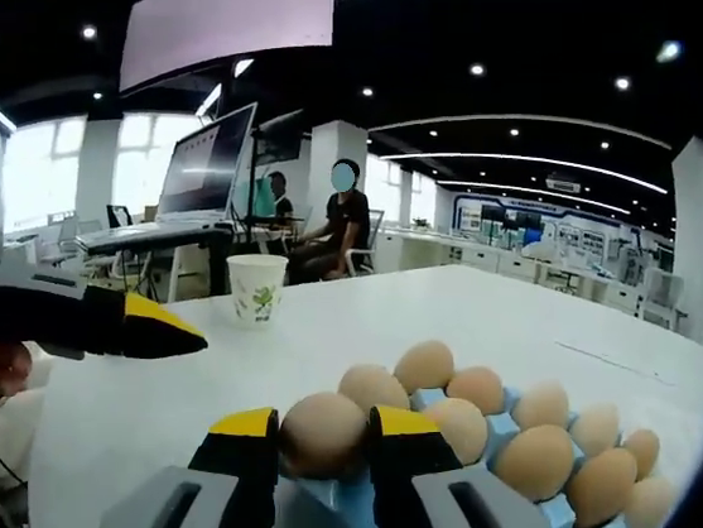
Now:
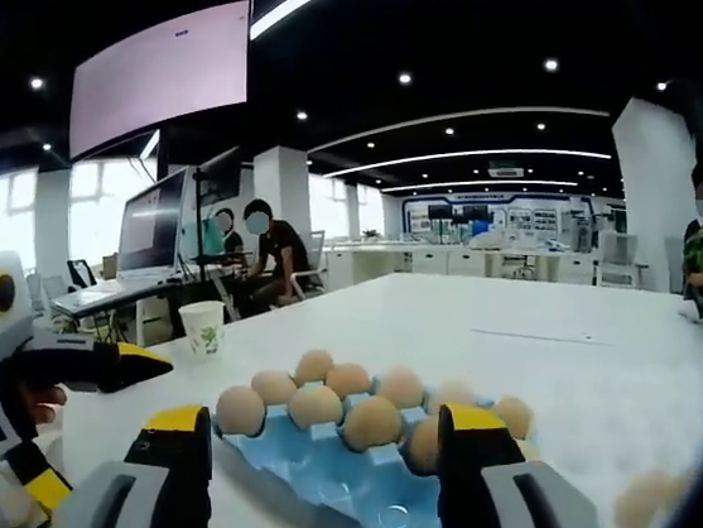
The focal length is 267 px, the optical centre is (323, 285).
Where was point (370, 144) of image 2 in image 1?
[433, 132]
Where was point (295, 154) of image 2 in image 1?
[356, 131]
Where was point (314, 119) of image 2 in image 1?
[380, 98]
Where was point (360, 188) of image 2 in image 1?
[415, 176]
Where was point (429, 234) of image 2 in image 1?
[479, 234]
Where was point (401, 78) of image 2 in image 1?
[474, 70]
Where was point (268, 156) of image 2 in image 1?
[327, 128]
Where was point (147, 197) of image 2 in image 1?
[201, 136]
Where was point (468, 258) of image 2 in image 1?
[519, 265]
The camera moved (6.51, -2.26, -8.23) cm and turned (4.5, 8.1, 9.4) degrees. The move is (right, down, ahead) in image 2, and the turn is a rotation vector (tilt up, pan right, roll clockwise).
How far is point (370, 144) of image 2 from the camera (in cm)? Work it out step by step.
Match in image 1: (433, 132)
Lens distortion: too large to triangulate
Depth ≈ 456.5 cm
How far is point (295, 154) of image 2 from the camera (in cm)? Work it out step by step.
Match in image 1: (356, 131)
Lens distortion: too large to triangulate
Depth ≈ 438.8 cm
